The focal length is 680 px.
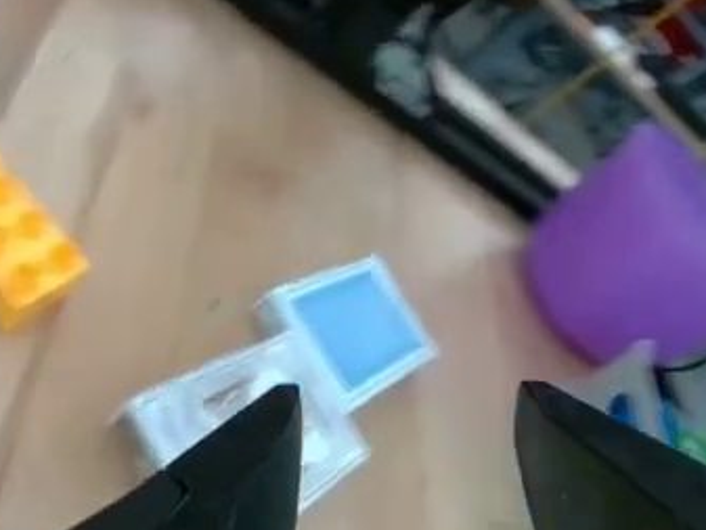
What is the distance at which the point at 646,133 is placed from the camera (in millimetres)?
489

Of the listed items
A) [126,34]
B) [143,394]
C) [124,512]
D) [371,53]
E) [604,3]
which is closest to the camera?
[124,512]

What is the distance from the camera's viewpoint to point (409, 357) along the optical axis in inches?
13.55

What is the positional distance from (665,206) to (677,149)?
0.374 ft

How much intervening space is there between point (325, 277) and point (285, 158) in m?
0.104

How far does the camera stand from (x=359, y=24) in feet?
1.592

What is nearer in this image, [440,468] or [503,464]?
[440,468]

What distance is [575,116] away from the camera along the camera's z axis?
3.675 m

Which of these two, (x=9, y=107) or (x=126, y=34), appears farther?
(x=126, y=34)

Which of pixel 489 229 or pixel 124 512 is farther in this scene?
pixel 489 229

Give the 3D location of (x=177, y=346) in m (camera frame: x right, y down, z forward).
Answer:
(-0.072, 0.033, 0.273)

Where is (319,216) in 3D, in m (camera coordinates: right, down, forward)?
(-0.020, -0.028, 0.396)

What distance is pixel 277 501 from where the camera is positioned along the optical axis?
0.084 m

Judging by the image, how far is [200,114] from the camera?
0.373m

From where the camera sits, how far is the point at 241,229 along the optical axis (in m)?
0.343

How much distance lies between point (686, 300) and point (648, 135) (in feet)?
0.392

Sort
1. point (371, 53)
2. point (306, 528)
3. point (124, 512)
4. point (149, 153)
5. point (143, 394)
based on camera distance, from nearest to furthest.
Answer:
point (124, 512), point (143, 394), point (306, 528), point (149, 153), point (371, 53)

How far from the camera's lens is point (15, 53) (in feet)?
0.996

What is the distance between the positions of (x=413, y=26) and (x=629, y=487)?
0.472 metres

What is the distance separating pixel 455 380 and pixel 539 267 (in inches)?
6.65

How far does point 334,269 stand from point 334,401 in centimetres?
7.6

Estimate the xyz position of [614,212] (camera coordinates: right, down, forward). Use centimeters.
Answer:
(18.3, -3.6, 47.9)

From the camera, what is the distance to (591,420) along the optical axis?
8.8 centimetres
